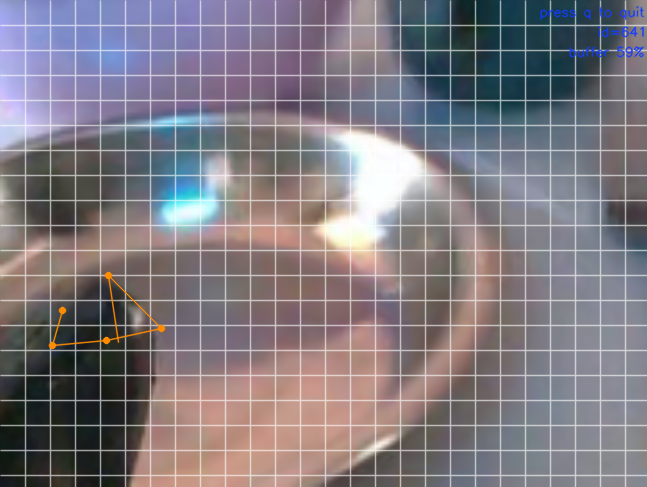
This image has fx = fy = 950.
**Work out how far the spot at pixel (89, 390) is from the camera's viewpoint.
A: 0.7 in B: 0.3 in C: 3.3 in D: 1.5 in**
C: 3.3 in

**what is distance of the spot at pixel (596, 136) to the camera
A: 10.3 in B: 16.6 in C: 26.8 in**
A: 10.3 in

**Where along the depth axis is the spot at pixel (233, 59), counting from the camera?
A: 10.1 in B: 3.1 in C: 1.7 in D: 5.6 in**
A: 10.1 in

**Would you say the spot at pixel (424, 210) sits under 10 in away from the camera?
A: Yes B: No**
A: Yes

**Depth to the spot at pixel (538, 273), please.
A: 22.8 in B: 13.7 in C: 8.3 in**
C: 8.3 in

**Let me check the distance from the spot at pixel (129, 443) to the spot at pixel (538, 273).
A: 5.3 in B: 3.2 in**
A: 5.3 in

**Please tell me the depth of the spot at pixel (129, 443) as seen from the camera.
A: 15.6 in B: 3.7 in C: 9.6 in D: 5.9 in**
B: 3.7 in

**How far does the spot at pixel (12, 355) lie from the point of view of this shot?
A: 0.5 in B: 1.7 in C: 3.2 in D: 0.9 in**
C: 3.2 in

